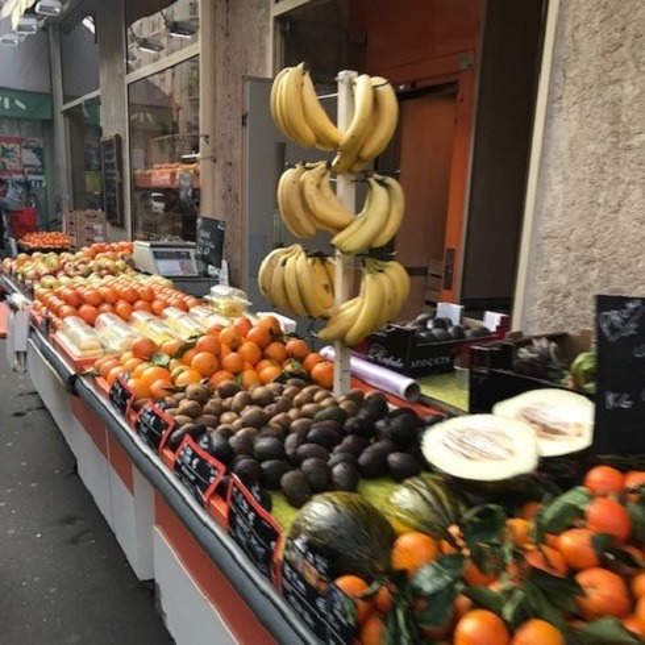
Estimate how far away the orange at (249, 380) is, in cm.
227.2
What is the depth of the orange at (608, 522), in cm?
102.6
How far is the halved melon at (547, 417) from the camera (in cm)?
144.4
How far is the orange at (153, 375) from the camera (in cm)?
227.7
